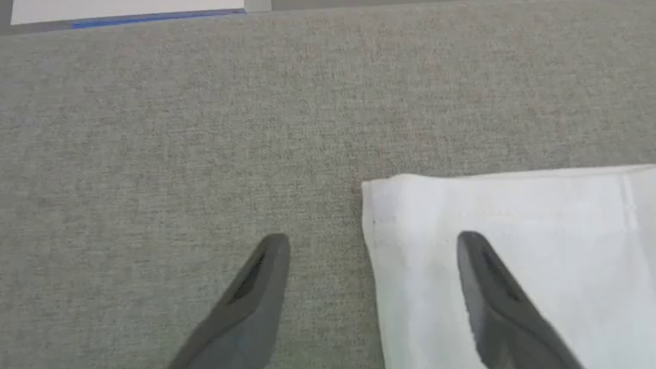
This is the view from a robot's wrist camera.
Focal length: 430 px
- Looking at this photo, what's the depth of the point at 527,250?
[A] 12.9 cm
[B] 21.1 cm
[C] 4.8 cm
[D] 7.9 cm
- A
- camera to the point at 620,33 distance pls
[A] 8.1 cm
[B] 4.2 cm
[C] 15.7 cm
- C
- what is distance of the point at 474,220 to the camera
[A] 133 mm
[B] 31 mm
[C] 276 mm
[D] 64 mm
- A
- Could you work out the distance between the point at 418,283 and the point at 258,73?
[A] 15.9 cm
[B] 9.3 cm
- B
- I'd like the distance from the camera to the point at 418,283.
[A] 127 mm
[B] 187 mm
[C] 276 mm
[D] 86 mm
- A
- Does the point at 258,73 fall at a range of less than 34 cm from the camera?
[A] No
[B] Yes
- B
